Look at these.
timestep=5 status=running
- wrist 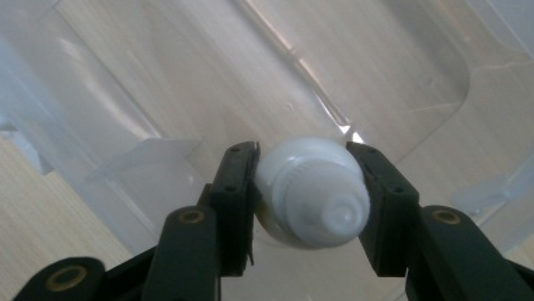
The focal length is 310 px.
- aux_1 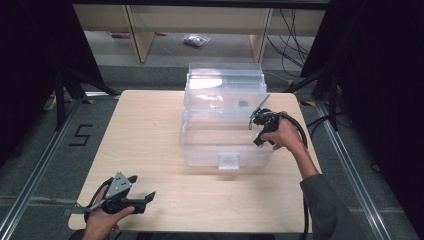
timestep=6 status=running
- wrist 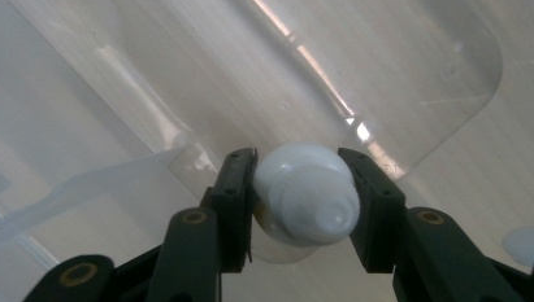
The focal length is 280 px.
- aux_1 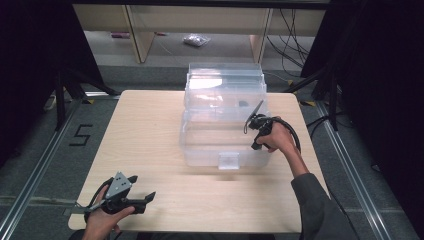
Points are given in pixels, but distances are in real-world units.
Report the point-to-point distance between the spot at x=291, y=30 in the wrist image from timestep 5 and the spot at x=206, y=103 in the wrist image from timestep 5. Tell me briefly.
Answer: Around 2.7 inches.
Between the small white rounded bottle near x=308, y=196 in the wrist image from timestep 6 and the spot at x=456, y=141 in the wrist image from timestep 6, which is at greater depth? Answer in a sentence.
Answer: The spot at x=456, y=141 in the wrist image from timestep 6 is the farther one.
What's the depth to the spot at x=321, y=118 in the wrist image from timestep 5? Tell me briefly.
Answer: Maybe 7.6 inches.
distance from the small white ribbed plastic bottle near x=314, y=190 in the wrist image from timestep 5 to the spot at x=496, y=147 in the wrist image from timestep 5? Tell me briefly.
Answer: Somewhere around 7.4 inches.
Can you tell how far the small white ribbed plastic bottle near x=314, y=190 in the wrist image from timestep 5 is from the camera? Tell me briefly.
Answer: 2.8 inches, roughly.
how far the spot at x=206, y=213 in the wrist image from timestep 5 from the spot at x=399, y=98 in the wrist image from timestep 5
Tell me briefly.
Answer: Straight line: 6.4 inches.
